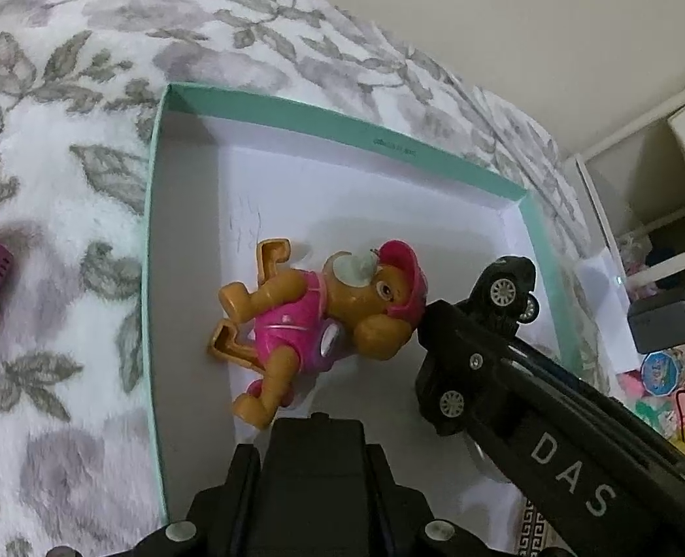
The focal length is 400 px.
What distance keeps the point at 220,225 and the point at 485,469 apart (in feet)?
0.539

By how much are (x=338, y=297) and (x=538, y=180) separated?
0.315 meters

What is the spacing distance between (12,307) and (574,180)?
0.609m

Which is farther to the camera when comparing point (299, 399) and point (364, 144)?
point (364, 144)

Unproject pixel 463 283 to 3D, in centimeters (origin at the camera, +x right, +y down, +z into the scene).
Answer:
(6.6, 0.1, 21.4)

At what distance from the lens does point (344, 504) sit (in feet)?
0.266

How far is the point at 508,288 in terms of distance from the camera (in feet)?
0.464

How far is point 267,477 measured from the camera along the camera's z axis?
0.291 feet

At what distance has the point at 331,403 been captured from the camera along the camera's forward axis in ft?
0.472

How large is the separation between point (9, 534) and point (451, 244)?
0.240 m

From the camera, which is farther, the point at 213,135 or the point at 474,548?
the point at 213,135

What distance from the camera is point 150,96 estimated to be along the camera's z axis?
0.159 metres

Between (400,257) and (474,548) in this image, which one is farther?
(400,257)

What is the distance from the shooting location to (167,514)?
3.33 inches

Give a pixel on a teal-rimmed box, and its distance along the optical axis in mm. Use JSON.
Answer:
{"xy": [347, 123], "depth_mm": 176}

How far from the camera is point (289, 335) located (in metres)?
0.119

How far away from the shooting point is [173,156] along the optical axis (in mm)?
149

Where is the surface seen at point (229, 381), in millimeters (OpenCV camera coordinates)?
(-38, 34, 127)
